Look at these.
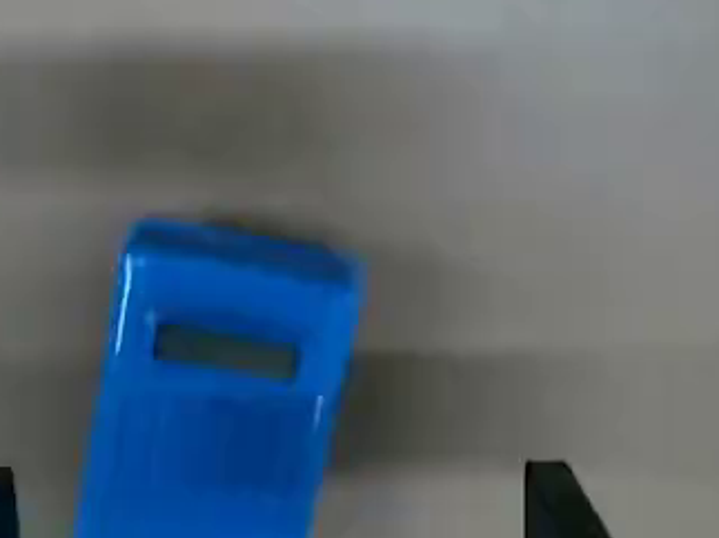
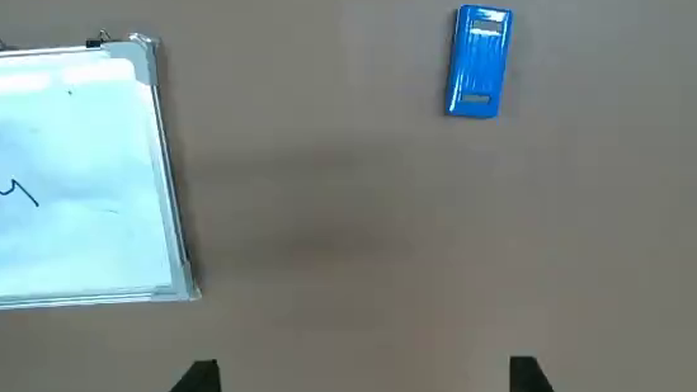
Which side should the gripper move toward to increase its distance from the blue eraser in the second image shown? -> left
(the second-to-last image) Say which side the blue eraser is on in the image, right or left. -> left
